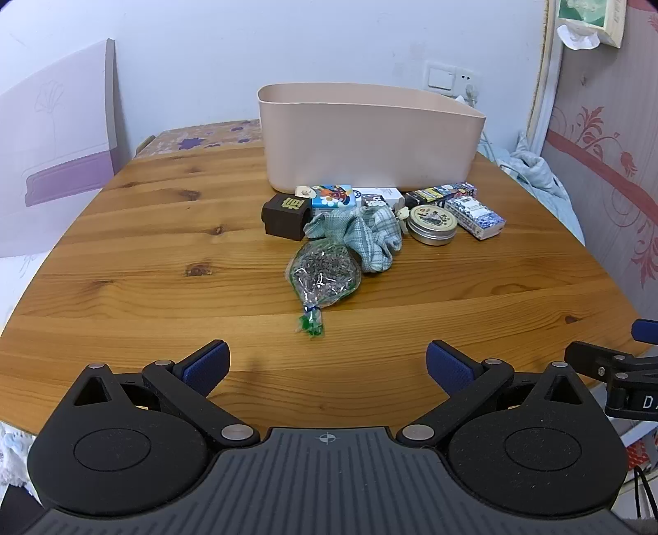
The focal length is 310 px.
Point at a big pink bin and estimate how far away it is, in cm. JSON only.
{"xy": [370, 140], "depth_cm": 31.5}
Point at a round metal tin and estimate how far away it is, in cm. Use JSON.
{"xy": [433, 224], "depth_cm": 29.2}
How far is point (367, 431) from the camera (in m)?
0.06
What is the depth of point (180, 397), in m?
0.07
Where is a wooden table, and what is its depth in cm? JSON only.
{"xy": [165, 288], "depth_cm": 24.3}
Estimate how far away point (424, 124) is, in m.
0.31
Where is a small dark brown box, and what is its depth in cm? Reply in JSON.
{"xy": [285, 216], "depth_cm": 28.5}
